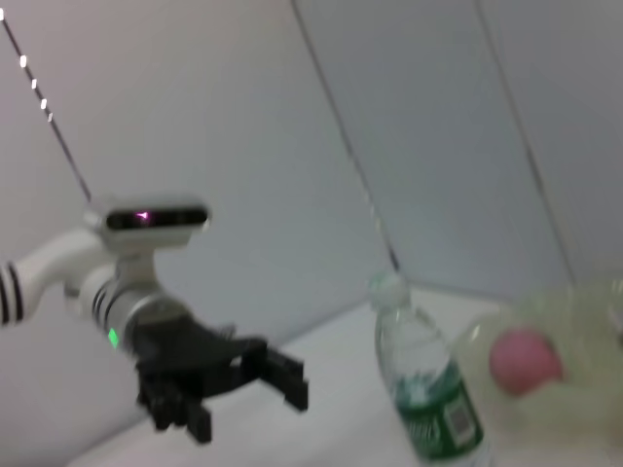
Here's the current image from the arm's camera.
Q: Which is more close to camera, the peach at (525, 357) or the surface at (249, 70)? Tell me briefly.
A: Should be the peach at (525, 357).
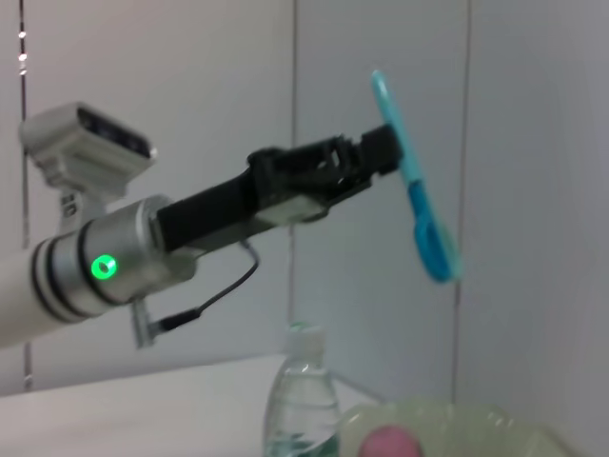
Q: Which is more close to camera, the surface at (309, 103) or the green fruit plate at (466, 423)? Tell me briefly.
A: Should be the green fruit plate at (466, 423).
